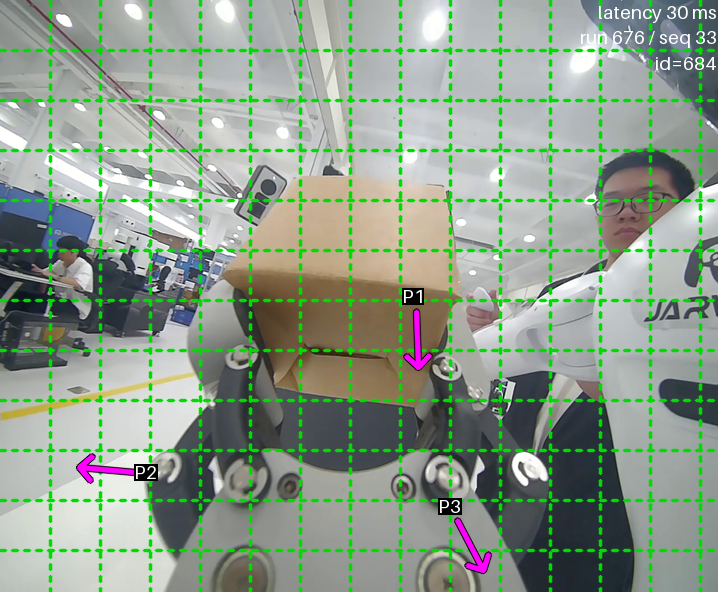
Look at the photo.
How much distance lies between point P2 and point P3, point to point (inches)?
81.0 inches
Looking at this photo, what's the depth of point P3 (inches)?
1.8 inches
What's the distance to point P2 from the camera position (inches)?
49.9 inches
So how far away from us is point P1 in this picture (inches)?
4.3 inches
